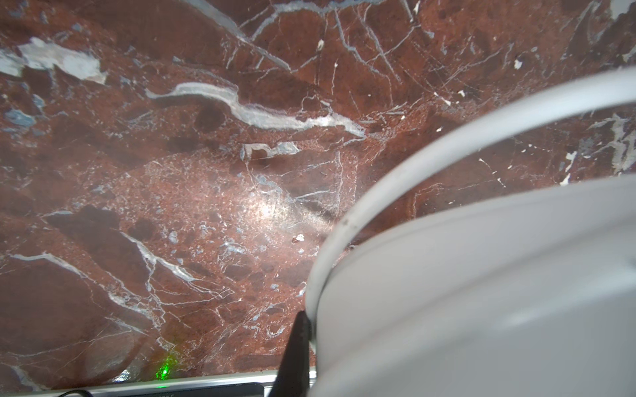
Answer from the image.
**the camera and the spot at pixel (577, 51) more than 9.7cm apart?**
Yep

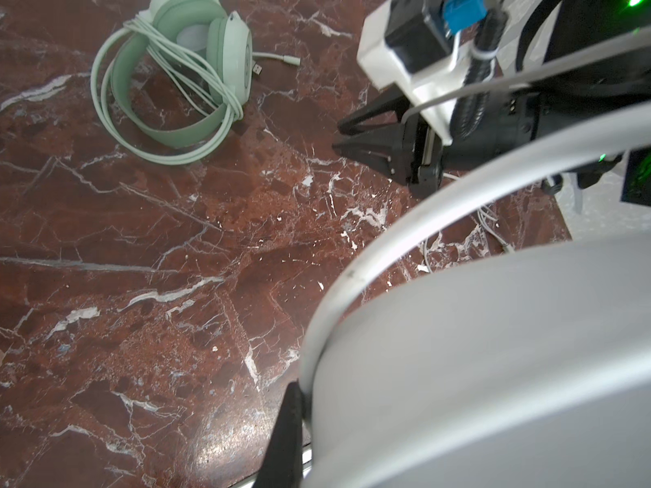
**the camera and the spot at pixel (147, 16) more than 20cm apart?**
Yep

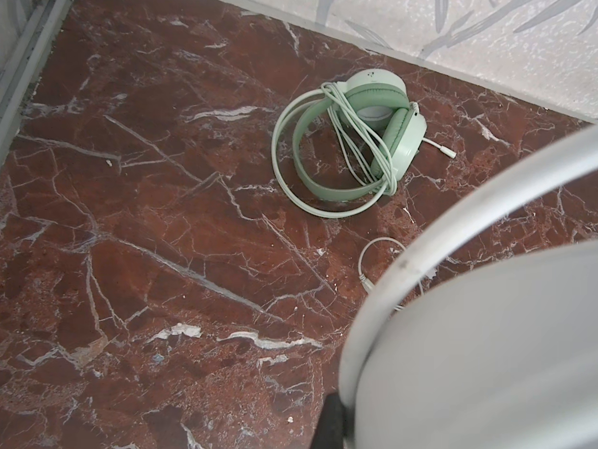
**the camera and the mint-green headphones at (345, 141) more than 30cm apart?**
Yep

